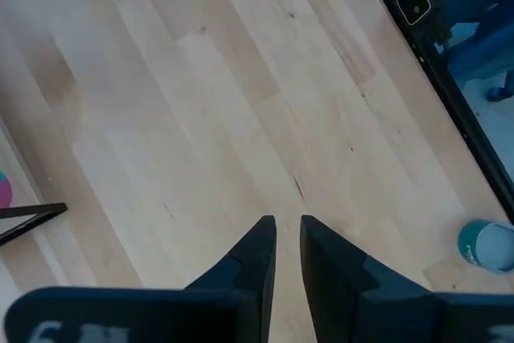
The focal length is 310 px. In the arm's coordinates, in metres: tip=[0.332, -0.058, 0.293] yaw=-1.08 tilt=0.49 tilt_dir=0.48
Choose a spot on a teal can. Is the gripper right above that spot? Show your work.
Teal can: pixel (492, 246)
Going straight down, the gripper lands at: (263, 222)
Error right in the image: about 0.289 m
Error up in the image: about -0.031 m
Image right, in the arm's axes = (cos(yaw), sin(yaw)) = (cos(-1.08), sin(-1.08)) = (0.471, -0.882)
Image up, in the arm's axes = (-sin(yaw), cos(yaw)) = (0.882, 0.471)
Move = error right * image right + error up * image up = 0.289 * (0.471, -0.882) + (-0.031) * (0.882, 0.471) = (0.109, -0.269) m
Goal = tip + move = (0.332, -0.058) + (0.109, -0.269) = (0.441, -0.327) m
Length of the move = sqrt(0.109^2 + (-0.269)^2) = 0.290 m
Lined up (within 0.02 m)? 0.290 >= 0.02, so no
